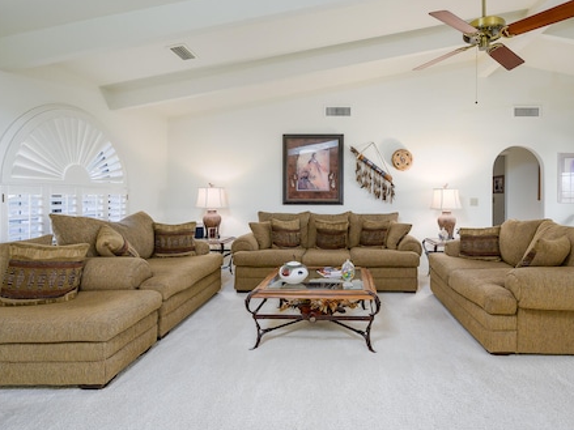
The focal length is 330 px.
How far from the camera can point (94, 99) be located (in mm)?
4431

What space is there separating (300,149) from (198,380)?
12.7ft

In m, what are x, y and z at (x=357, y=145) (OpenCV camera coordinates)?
(1.19, -1.15, 5.32)

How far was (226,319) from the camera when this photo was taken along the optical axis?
3.46 m

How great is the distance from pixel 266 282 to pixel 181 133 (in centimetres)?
372

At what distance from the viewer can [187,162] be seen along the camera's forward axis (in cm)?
588

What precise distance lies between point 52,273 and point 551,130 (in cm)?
656

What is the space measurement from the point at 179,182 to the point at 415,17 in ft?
14.2

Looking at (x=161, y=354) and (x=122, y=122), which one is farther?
(x=122, y=122)

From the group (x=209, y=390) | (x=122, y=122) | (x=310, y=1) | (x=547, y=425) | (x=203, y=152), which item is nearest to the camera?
(x=547, y=425)

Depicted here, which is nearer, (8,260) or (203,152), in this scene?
(8,260)

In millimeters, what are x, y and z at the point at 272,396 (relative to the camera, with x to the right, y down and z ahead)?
(-64, 1086, 2102)

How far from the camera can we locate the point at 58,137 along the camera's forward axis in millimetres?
3905

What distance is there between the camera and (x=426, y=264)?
5288mm

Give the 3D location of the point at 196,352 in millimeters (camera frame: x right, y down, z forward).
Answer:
(-663, 1052, 2782)

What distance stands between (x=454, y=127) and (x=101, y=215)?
17.1 ft

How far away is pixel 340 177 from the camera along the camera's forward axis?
17.6 ft

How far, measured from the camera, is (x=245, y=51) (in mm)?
3787

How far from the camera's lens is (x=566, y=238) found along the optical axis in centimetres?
259

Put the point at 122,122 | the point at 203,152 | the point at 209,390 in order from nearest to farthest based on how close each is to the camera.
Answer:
the point at 209,390
the point at 122,122
the point at 203,152

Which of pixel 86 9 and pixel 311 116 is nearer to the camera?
pixel 86 9

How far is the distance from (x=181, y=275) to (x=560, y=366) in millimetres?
3172

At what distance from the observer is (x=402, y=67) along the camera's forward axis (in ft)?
15.7
